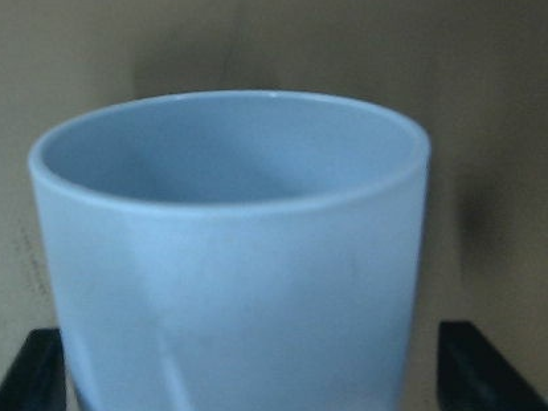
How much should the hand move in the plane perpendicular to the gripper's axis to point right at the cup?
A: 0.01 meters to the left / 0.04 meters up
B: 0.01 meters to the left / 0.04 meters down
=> A
